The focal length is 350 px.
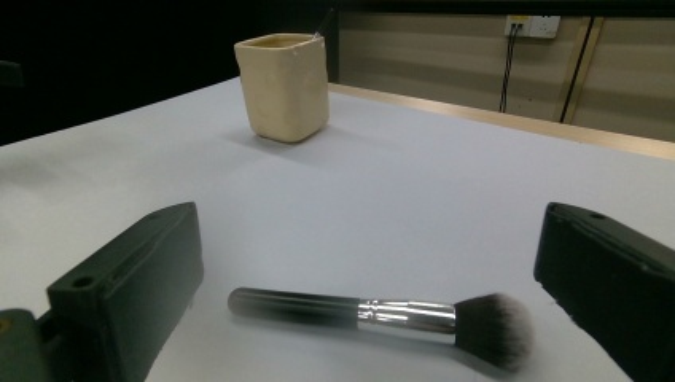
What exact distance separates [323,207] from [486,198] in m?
0.138

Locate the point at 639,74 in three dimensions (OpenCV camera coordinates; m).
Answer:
(0.991, -0.381, 1.126)

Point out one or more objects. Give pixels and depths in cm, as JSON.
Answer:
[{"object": "makeup brush", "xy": [382, 315], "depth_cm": 18.4}]

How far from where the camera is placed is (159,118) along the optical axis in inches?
20.28

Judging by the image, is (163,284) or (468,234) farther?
(468,234)

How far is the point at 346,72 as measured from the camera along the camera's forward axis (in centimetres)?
177.0

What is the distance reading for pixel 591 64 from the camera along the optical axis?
1188 mm

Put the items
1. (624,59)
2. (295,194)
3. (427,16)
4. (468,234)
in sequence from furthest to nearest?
(427,16) → (624,59) → (295,194) → (468,234)

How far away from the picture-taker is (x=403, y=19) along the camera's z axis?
1.475 m

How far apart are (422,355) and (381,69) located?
161.7cm

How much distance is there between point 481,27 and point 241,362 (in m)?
1.471

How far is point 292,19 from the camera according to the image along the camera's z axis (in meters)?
1.100

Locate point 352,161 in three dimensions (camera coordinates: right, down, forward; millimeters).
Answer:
(16, -30, 362)

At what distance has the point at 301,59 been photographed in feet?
1.189

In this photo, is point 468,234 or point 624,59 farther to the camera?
point 624,59

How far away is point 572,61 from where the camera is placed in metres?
1.209

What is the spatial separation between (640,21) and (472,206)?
4.153 feet

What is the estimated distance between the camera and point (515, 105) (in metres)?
1.382
